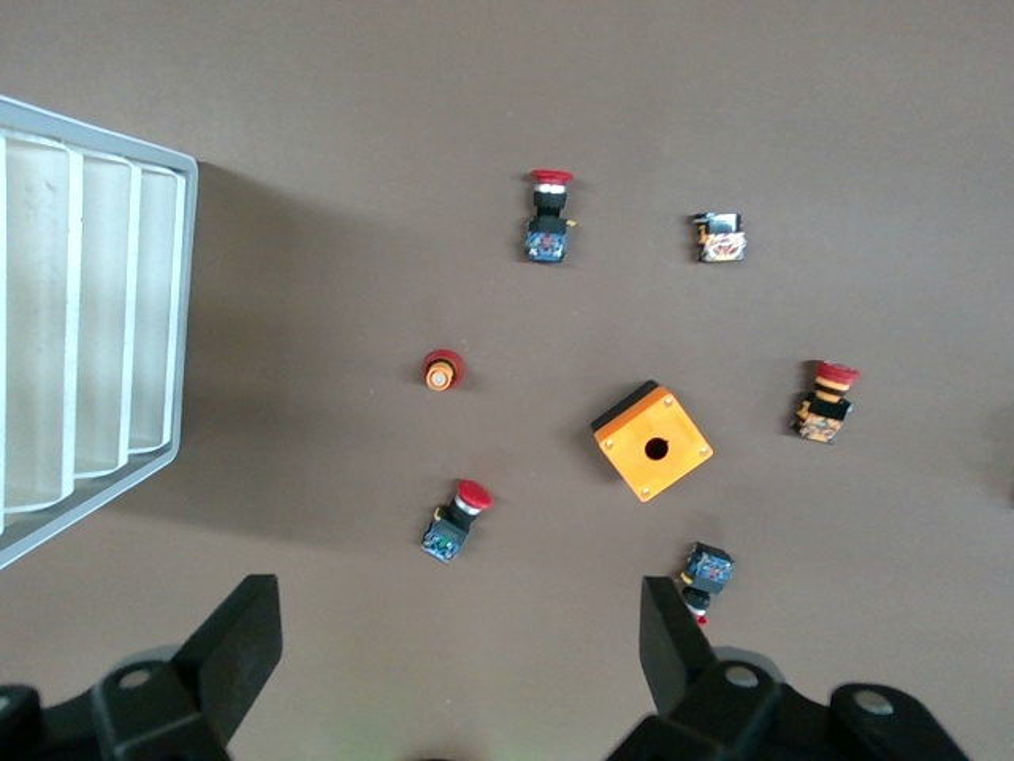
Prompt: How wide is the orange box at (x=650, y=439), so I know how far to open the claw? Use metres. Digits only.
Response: 0.079

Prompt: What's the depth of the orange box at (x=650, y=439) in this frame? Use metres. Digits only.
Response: 0.551

